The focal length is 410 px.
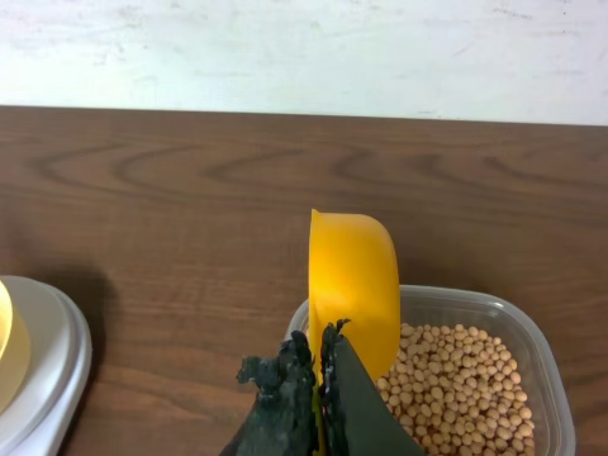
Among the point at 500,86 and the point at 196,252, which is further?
the point at 500,86

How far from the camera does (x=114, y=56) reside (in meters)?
0.456

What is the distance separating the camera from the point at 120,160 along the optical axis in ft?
1.488

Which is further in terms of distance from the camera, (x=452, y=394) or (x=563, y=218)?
(x=563, y=218)

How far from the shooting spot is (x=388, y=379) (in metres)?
0.261

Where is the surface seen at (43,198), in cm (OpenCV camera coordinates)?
(-26.6, -3.0, 41.8)

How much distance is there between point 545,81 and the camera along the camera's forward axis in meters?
0.467

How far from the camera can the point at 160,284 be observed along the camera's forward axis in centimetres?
35.8

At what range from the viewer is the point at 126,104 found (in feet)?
1.660

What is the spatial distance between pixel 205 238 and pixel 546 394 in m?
0.292

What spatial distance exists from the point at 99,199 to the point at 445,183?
0.362 metres

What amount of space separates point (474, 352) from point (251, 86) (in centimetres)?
36.9

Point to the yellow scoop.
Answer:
(355, 298)

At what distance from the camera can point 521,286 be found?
36.2 cm

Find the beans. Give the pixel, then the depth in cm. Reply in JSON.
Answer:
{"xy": [460, 388], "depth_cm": 25.7}

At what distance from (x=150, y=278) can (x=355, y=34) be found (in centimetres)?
32.0

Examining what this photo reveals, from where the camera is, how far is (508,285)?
14.29 inches

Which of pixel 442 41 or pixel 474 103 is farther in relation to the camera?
pixel 474 103

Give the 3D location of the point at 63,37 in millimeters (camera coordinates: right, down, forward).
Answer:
(-260, -207, 442)

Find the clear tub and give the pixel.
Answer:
[544,367]
